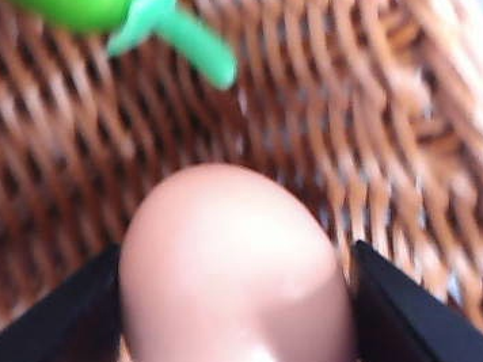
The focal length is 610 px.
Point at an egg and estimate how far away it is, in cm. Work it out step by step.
Pixel: (239, 334)
Edge pixels: (122, 300), (349, 300)
Size in pixels = 349 − 122 = 227 px
Real size ≈ 4.0 cm
Depth = focal length × real size ÷ size in pixels = 610 × 4.0 ÷ 227 = 10.7 cm
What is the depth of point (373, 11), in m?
0.110
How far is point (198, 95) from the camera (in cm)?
13.9
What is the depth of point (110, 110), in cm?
13.2
